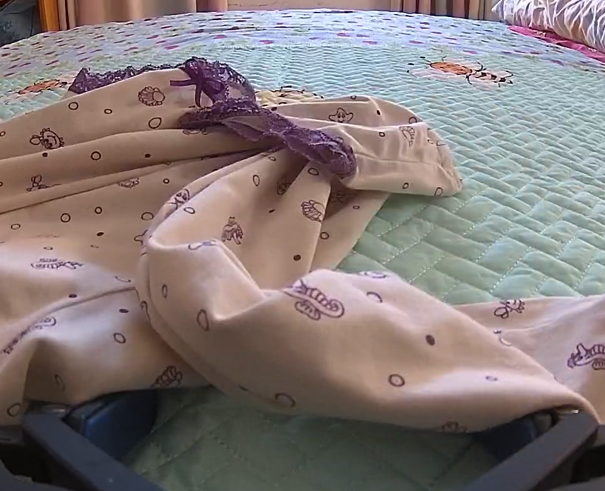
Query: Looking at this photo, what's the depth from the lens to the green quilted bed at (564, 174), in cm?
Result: 28.9
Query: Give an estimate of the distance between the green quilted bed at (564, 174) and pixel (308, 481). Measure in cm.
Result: 27.4
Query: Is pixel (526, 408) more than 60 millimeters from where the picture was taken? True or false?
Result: true
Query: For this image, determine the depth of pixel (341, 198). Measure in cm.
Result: 20.3
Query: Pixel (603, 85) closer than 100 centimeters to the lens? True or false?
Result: true
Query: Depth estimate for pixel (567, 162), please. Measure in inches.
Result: 12.1
